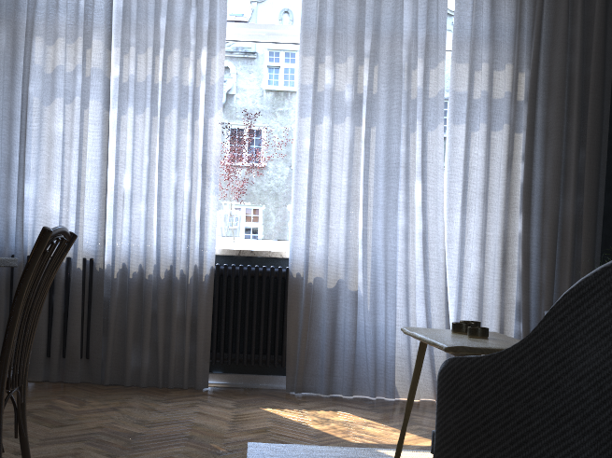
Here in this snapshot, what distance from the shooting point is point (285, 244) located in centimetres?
522

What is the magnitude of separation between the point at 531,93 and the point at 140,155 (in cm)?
229

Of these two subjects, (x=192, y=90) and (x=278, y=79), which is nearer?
(x=192, y=90)

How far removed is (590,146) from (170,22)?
99.9 inches

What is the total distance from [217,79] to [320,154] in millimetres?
739

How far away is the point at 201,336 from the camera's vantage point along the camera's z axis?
4769 mm

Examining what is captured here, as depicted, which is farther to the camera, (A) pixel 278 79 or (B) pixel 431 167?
(A) pixel 278 79

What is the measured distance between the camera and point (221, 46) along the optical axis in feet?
16.1

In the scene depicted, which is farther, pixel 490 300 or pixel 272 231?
pixel 272 231

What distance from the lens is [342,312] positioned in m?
4.86

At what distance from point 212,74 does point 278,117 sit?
603 millimetres

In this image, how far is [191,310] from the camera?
479cm

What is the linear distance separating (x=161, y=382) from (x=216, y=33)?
80.9 inches

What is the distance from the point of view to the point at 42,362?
4.74m

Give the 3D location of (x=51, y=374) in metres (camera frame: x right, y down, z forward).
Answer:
(-1.49, 0.85, 4.73)

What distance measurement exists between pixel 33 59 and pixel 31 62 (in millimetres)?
20

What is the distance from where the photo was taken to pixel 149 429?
11.6 feet

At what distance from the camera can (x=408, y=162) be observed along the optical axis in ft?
15.9

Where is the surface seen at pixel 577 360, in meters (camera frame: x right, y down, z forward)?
(0.47, 0.23, 1.45)

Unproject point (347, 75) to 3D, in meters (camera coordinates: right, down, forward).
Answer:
(0.24, -0.89, 4.93)

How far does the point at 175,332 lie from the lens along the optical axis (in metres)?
4.76
